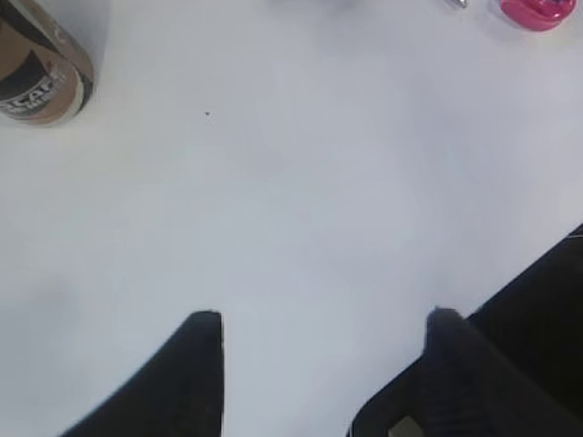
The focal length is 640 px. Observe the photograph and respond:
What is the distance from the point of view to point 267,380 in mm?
380

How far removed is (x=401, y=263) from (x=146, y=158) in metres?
0.165

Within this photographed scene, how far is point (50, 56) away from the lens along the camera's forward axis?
31.9 cm

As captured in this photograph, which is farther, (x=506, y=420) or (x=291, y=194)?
(x=291, y=194)

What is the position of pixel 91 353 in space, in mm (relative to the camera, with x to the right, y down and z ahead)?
(-115, 77, 380)

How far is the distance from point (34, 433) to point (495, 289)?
10.91 inches

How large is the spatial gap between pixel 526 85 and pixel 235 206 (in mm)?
193

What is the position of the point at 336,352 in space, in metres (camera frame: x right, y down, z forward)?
(0.026, 0.078, 0.381)

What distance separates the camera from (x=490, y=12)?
0.395 m

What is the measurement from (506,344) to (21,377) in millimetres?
482

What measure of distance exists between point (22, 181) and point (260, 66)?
0.156 m

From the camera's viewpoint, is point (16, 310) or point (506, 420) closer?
point (506, 420)

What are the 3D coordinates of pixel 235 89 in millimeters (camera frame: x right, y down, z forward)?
(-34, -79, 391)

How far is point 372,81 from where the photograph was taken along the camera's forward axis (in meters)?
0.392

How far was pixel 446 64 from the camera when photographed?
0.393 m

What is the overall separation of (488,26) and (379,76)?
0.248ft

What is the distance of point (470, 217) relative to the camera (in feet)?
1.268

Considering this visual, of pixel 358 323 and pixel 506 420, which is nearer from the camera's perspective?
pixel 506 420

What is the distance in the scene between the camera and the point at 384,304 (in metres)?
0.383

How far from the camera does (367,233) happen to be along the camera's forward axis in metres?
0.385

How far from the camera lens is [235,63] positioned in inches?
15.43
